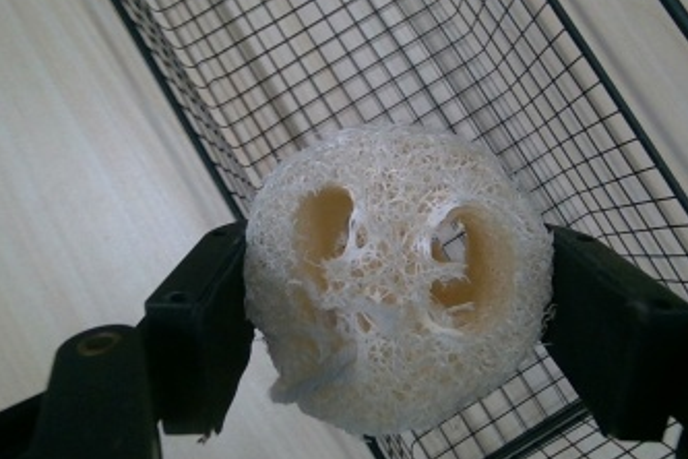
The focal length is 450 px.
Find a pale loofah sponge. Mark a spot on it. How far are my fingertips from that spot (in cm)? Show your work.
Where the fingertips would meet: at (385, 251), depth ≈ 11.2 cm
Pale loofah sponge: at (397, 325), depth ≈ 7.8 cm
Ahead = object depth − fingertip depth = 7.8 − 11.2 = -3.4 cm
Right of the fingertips ≈ -0.1 cm
Down from the fingertips ≈ 1.1 cm
Distance = √(ahead² + right² + down²) = √((-3.4)² + (-0.1)² + 1.1²) = 3.6 cm
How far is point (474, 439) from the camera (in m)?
0.233
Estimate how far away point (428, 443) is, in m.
0.234
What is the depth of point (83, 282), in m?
0.243
